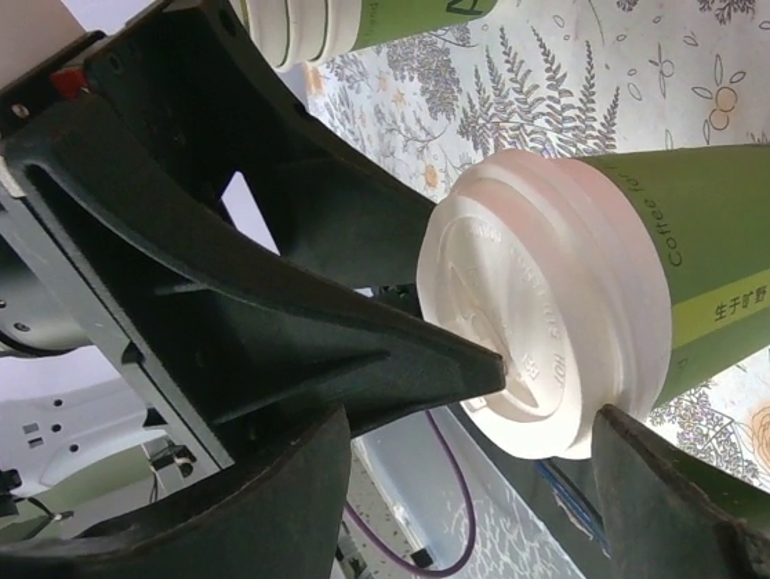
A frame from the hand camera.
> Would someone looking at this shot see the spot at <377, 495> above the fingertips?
No.
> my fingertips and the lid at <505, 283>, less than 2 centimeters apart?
No.
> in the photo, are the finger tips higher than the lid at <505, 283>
No.
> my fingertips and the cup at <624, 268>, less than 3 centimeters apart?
No.
